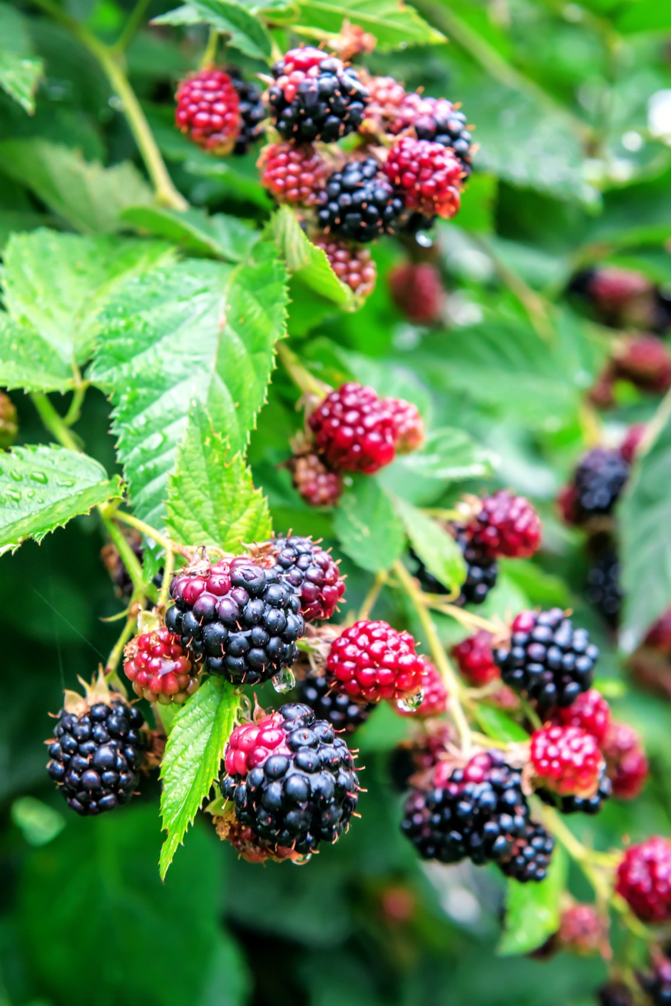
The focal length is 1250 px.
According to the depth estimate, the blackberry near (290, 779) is nineteen centimetres from the camera.
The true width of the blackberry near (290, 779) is two centimetres.
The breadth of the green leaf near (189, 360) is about four centimetres.
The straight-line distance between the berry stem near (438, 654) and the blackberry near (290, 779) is eight centimetres.
